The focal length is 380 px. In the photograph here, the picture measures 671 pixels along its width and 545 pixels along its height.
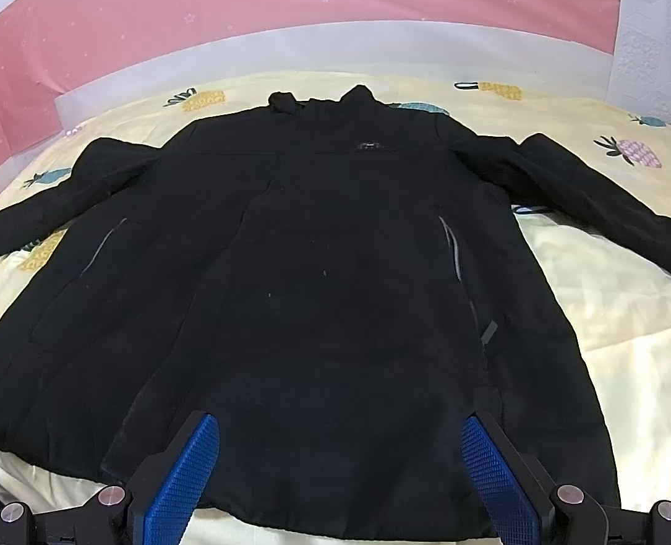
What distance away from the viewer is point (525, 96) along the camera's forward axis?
2.575 ft

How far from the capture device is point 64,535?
2.00 inches

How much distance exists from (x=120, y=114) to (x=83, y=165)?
1.661ft

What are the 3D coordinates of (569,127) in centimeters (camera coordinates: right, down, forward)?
(48.9, -32.5, 66.3)

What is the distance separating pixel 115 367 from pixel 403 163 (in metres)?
0.367

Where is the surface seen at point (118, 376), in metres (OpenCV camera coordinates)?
(-0.136, 0.061, 0.206)

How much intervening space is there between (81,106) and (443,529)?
1.350 meters

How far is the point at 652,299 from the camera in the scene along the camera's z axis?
27.9cm

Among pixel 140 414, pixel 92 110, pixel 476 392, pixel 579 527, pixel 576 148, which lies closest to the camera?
pixel 579 527

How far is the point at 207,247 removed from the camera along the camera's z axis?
12.70 inches

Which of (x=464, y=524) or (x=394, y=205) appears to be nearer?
(x=464, y=524)

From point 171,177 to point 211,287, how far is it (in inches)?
10.24

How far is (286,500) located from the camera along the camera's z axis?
15.4 centimetres

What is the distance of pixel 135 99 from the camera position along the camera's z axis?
0.942 metres

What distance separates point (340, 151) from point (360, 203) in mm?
151

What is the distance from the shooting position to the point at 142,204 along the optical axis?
40.7cm

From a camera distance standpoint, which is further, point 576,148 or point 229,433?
point 576,148

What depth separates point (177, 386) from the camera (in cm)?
19.2

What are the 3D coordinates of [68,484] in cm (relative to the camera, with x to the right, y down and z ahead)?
(-18.5, 13.6, 18.4)

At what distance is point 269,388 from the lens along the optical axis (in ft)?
0.619

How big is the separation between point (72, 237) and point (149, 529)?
420 millimetres

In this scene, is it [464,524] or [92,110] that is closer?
[464,524]

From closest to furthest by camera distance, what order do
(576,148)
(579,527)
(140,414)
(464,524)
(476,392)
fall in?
(579,527), (464,524), (140,414), (476,392), (576,148)
